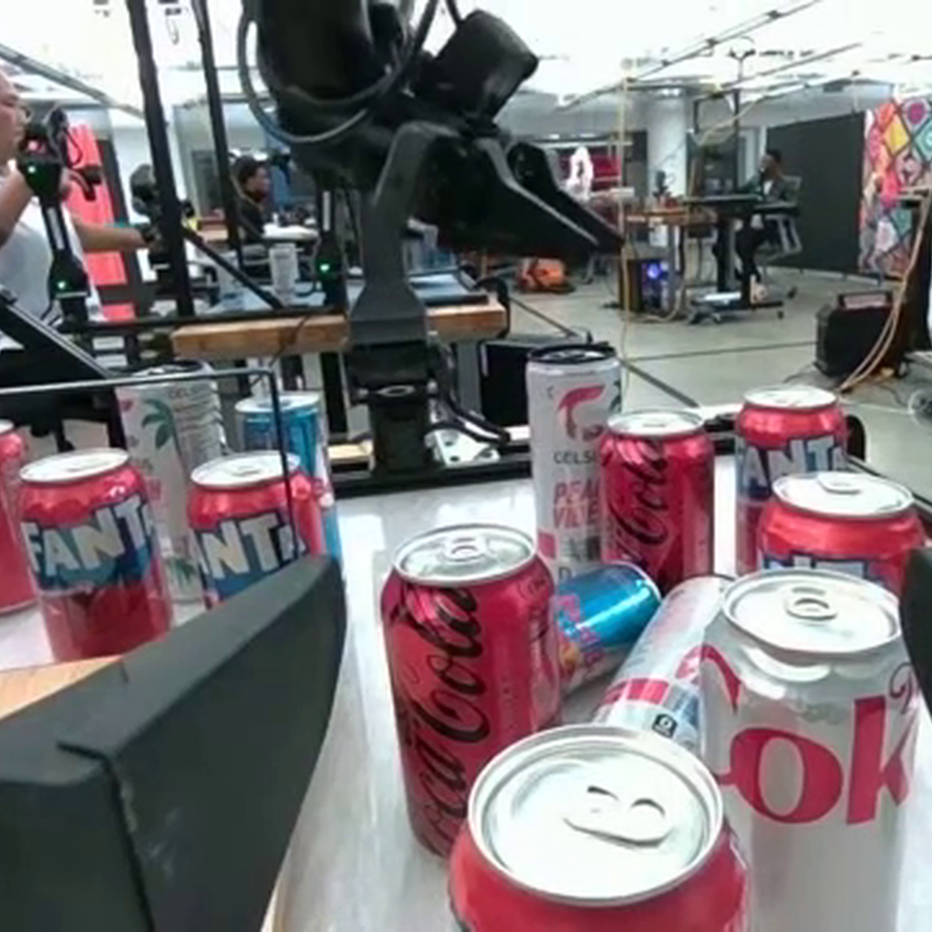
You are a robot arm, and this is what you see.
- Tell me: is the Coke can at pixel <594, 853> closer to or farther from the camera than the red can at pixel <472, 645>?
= closer
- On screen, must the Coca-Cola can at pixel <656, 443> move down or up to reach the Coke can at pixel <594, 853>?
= down
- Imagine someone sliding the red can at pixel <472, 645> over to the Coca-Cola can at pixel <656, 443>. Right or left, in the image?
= right
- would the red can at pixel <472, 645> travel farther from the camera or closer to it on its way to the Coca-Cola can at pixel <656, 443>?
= farther
